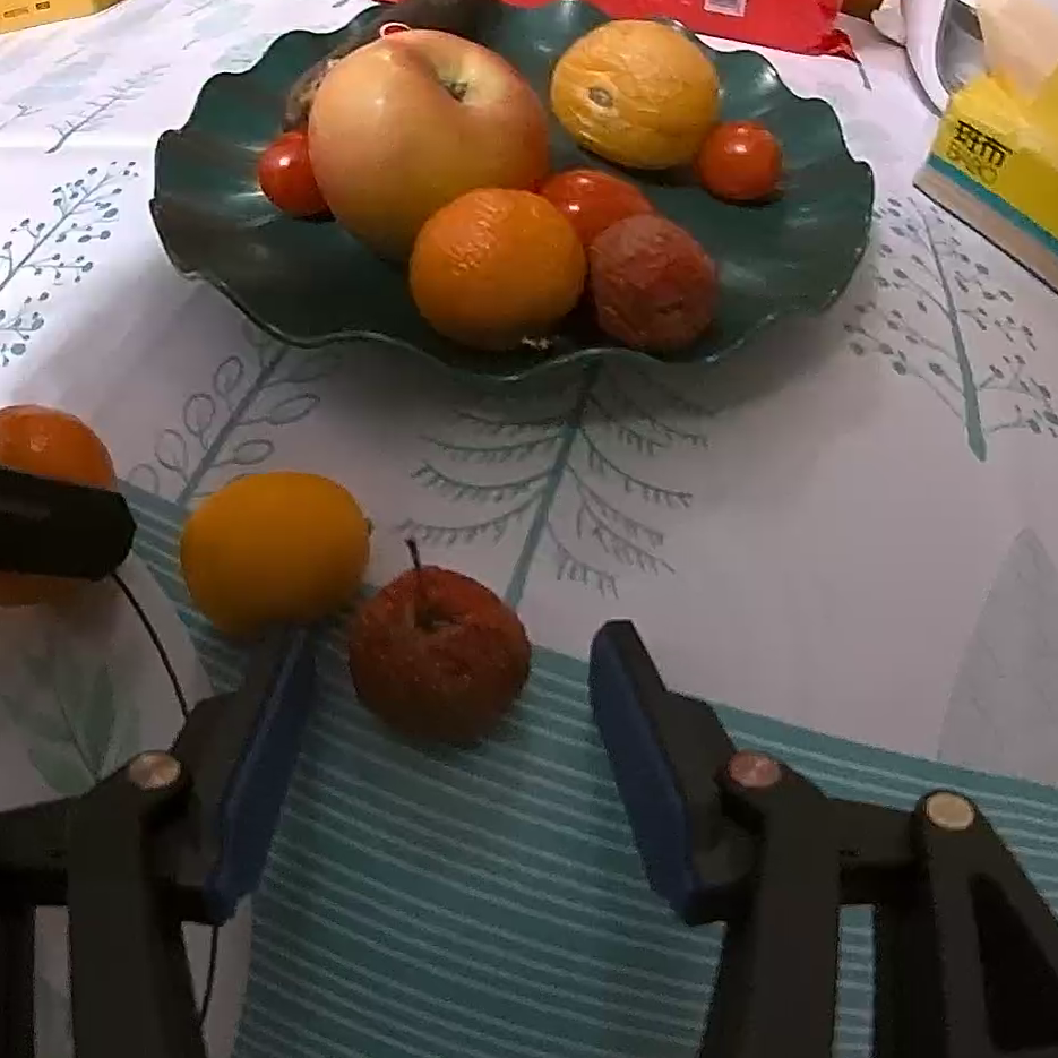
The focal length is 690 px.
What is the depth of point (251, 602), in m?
0.117
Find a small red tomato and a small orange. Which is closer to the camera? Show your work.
Small red tomato: at (740, 155), depth ≈ 19.2 cm
Small orange: at (495, 261), depth ≈ 14.0 cm
Compare the depths: 14.0 < 19.2
Closer: small orange
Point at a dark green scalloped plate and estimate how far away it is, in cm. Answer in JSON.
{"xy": [300, 277], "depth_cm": 18.1}
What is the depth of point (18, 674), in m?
0.131
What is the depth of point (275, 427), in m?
0.168
